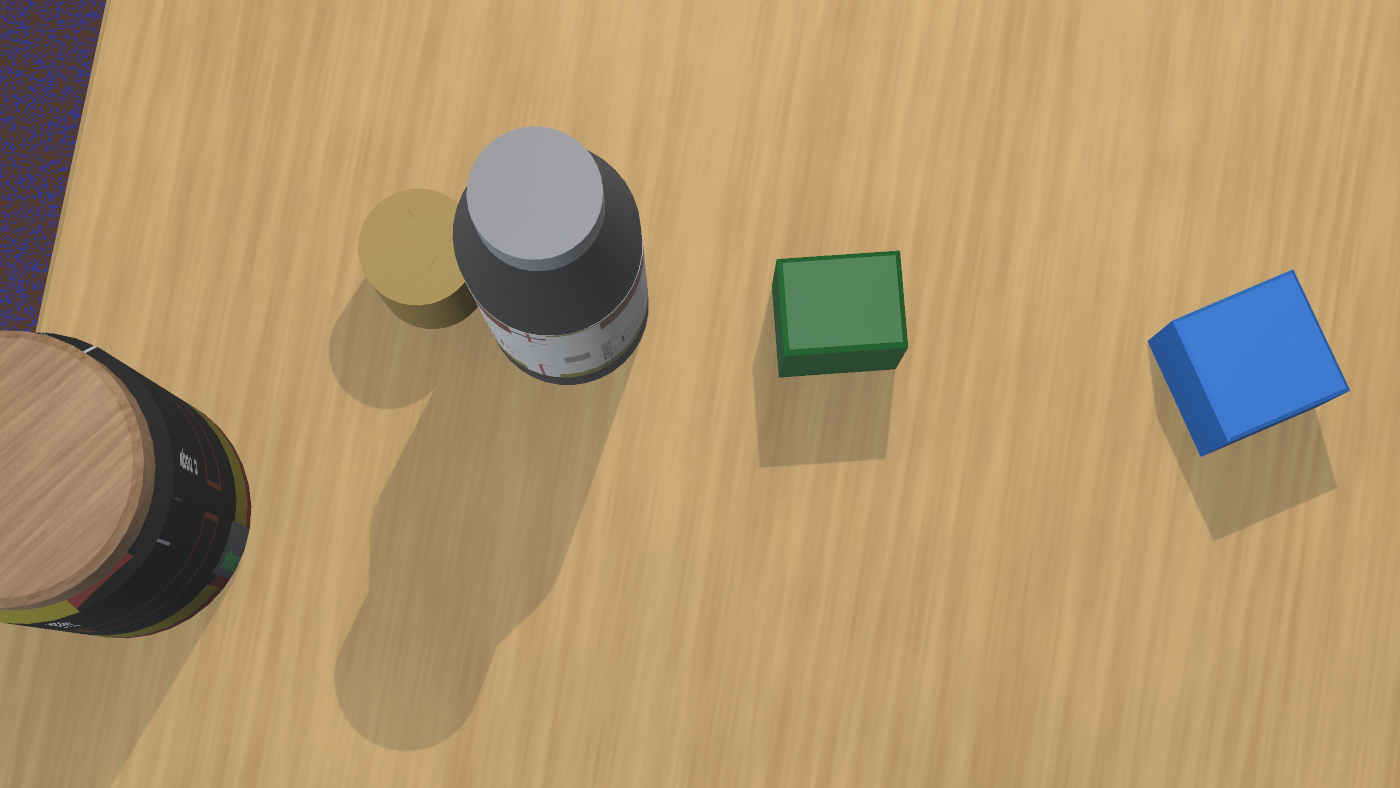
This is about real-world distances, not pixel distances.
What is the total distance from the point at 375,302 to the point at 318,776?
0.431 ft

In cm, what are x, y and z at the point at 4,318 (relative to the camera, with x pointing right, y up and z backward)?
(-40.7, 4.4, -133.9)

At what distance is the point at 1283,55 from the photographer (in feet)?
2.14

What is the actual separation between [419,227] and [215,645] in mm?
129

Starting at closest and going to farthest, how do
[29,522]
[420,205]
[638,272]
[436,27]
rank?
[29,522] < [638,272] < [420,205] < [436,27]

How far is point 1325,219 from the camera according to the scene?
25.37 inches

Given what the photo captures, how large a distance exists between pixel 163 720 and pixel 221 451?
8.0 centimetres

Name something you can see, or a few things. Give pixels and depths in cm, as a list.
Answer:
- block (839, 313): 59.9 cm

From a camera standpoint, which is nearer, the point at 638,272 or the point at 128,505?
the point at 128,505

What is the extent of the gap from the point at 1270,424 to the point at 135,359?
310 millimetres

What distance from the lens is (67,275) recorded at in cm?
64.1

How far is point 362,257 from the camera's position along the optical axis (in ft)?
1.98

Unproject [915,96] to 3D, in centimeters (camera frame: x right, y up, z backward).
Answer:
(6.1, 8.4, -64.9)

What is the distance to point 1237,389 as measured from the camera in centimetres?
60.2

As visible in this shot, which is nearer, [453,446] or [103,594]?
[103,594]

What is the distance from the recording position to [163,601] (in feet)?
1.89

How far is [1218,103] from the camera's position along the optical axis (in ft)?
2.13

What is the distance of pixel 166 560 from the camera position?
54.8 centimetres
